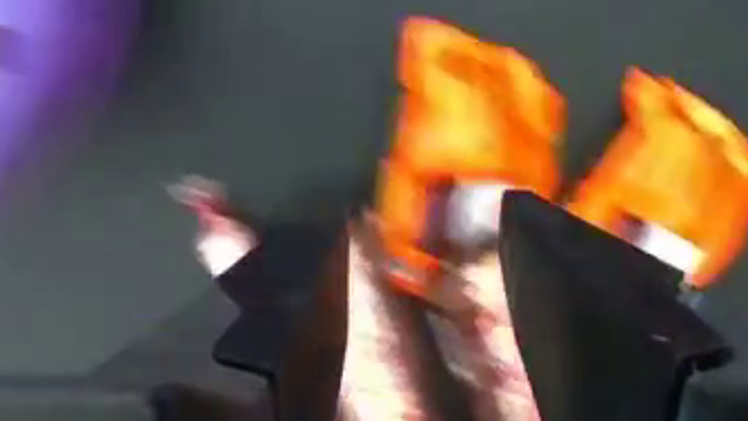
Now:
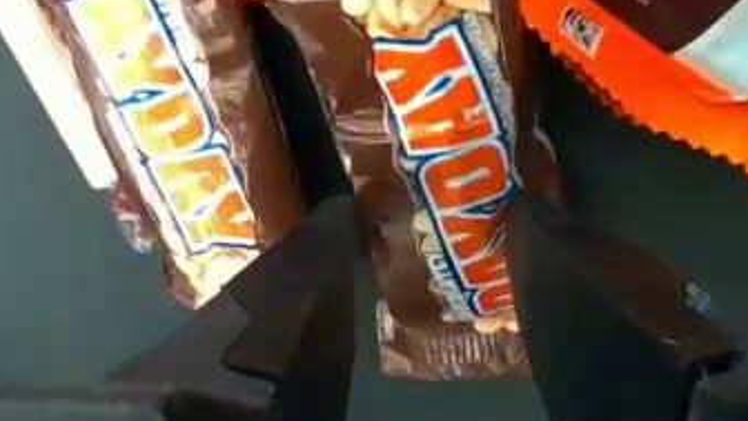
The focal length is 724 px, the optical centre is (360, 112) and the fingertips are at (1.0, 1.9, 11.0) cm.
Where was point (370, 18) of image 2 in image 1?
[478, 301]
